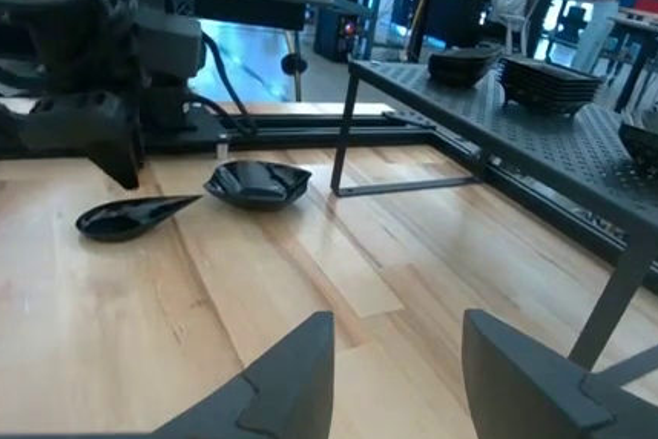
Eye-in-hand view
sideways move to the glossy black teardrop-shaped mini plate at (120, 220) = left: 200 millimeters
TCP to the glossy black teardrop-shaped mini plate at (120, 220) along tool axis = 285 millimeters
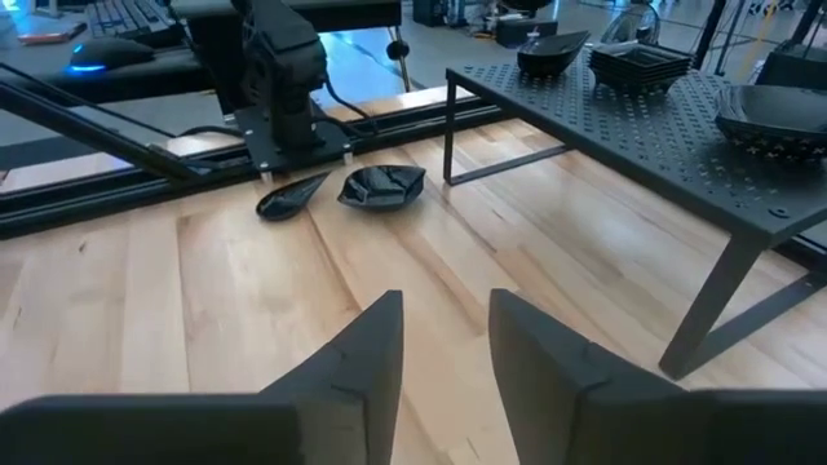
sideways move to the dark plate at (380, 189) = left: 43 millimeters
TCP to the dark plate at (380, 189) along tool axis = 352 millimeters
